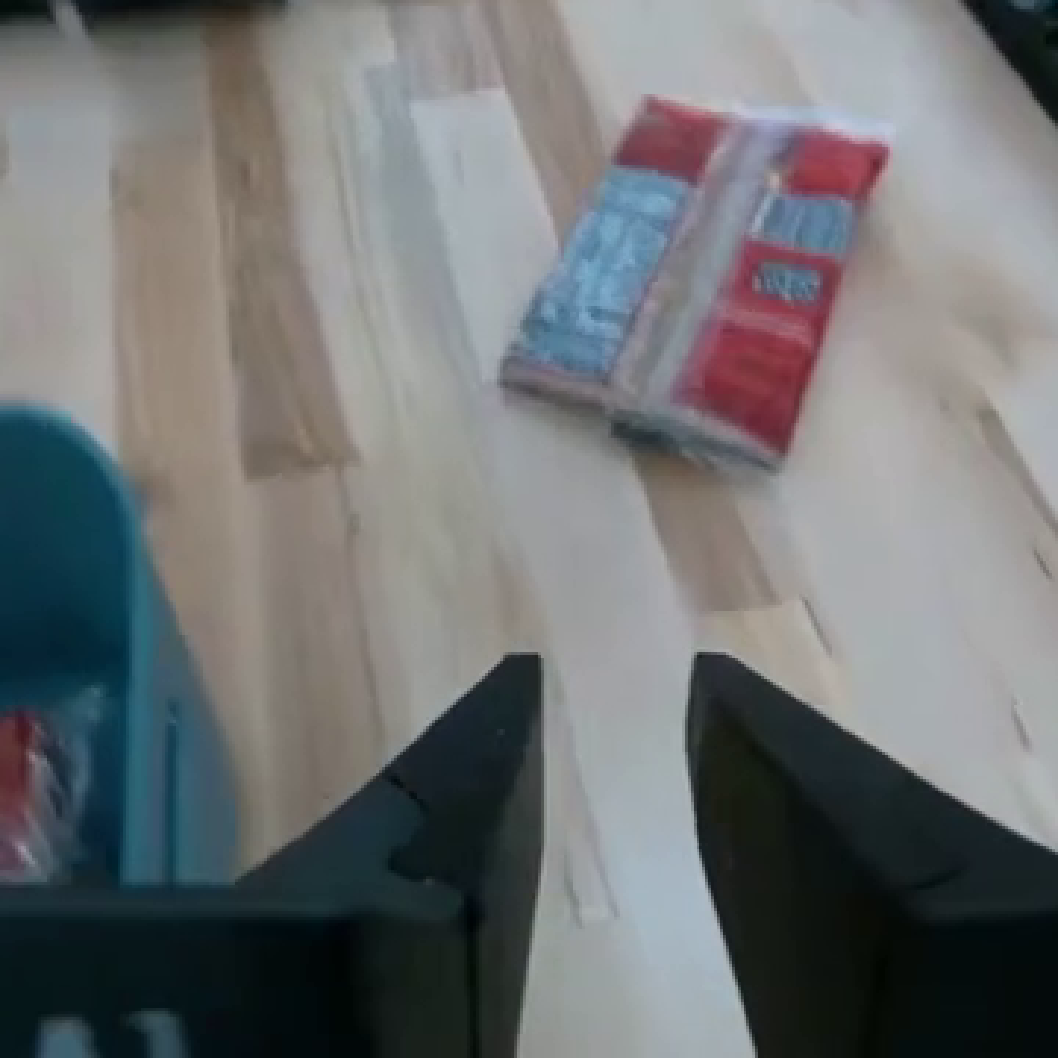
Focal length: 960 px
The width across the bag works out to 0.103m.
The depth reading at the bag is 0.363m.
